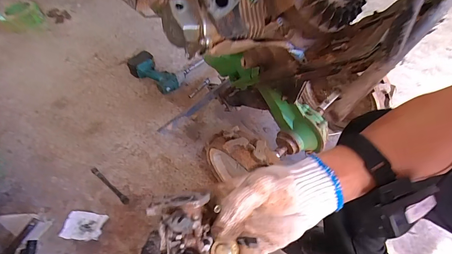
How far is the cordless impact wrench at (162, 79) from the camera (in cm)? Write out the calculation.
Edges: (132, 56), (174, 90)
Physical span across the view ≈ 24.8 cm
Span in the image = sqrt((174 - 132)^2 + (90 - 56)^2) = 54 px
Focal length ≈ 270 px
Distance = focal length * physical span / span in the image = 270 * 24.8 / 54 = 124.0 cm
